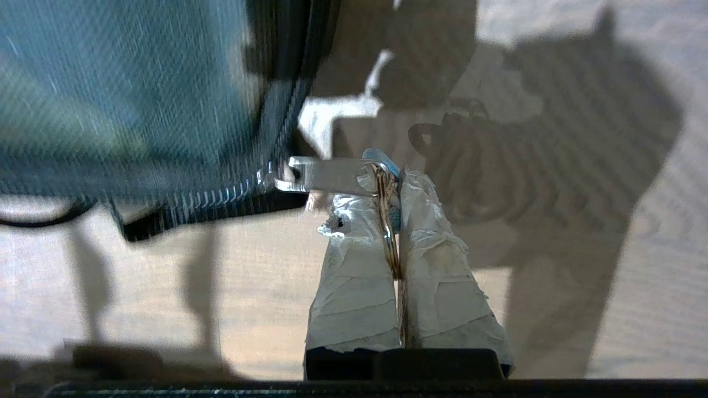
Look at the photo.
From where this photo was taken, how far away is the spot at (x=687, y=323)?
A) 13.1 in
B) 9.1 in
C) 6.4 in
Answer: A
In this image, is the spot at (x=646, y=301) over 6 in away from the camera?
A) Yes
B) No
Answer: A
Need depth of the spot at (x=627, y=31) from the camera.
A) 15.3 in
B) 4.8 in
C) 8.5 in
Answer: C
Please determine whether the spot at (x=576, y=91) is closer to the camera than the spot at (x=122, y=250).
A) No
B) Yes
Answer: B
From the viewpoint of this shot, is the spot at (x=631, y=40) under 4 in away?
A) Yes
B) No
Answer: B
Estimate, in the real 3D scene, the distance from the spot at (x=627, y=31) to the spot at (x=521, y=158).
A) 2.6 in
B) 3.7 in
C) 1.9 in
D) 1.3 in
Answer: B
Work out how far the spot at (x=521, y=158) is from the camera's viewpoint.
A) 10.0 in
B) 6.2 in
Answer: A
